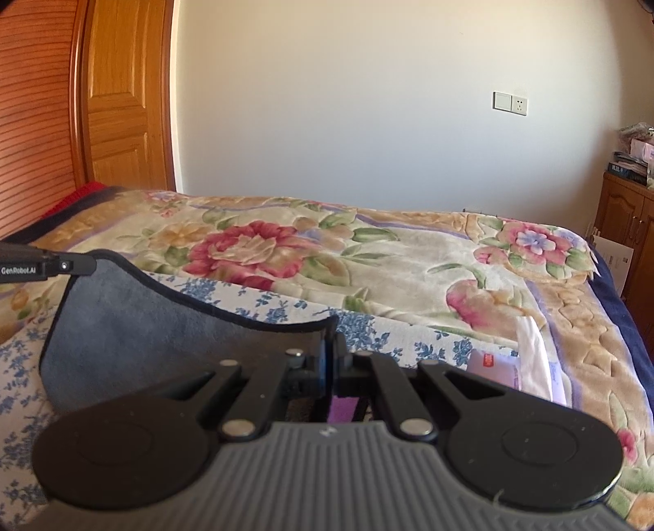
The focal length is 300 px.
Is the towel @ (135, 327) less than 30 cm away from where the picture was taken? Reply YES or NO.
YES

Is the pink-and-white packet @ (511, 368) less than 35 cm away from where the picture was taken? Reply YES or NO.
YES

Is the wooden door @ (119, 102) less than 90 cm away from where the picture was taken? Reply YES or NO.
NO

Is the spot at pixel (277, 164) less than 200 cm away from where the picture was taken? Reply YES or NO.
YES

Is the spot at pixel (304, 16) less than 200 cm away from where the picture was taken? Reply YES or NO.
YES

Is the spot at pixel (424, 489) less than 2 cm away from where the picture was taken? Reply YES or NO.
NO

